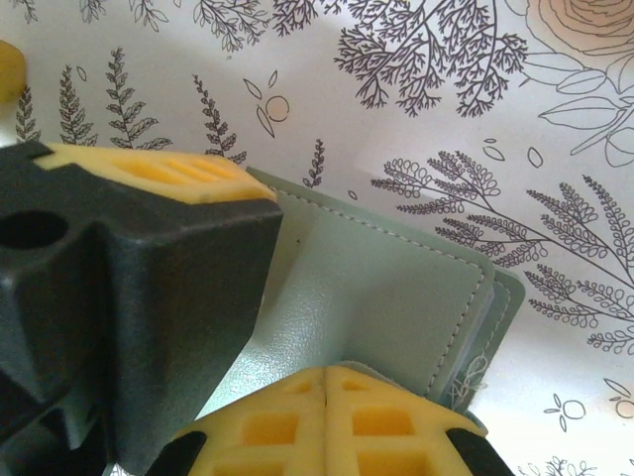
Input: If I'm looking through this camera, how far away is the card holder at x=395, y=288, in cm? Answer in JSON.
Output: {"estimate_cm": 9.6}
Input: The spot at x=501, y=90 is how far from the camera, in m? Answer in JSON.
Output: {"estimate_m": 0.101}
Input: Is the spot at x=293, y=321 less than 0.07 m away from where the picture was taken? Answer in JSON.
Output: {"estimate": false}
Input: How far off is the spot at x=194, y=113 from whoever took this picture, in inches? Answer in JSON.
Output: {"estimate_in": 4.7}
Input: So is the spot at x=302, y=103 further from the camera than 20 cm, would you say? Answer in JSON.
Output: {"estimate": false}
